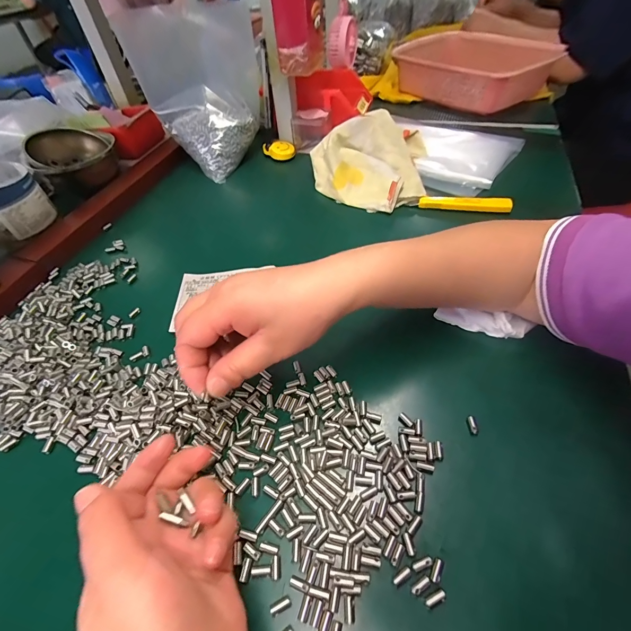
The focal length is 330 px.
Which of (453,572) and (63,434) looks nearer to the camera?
(453,572)

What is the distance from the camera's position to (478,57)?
28.89 inches

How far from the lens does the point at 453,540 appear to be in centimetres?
21.7

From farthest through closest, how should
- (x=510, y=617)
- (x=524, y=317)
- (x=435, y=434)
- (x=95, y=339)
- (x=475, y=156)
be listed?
(x=475, y=156) → (x=95, y=339) → (x=524, y=317) → (x=435, y=434) → (x=510, y=617)

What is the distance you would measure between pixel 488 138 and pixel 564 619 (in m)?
0.581

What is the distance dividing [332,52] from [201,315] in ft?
2.121

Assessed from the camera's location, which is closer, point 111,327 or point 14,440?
point 14,440

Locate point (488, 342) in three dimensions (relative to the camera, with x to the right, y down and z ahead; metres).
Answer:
(0.161, 0.025, 0.307)

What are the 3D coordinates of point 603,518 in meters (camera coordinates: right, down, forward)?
(0.188, 0.133, 0.216)

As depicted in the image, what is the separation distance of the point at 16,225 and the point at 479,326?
54.7 cm

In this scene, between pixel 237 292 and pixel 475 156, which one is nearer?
pixel 237 292

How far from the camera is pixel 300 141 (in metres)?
0.602

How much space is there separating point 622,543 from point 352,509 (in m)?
0.168

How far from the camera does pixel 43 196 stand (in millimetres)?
434

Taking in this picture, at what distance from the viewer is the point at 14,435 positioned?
277 millimetres

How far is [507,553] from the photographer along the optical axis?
210mm

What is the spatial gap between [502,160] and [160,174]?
1.787 ft

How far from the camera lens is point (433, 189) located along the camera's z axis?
0.471m

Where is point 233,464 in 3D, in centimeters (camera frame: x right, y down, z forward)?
(-6.2, 11.3, 25.1)

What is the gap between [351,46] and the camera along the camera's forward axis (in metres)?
0.612

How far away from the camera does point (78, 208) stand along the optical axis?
0.493 m

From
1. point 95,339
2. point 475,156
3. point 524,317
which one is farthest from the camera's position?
point 475,156

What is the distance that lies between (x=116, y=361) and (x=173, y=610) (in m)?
0.238
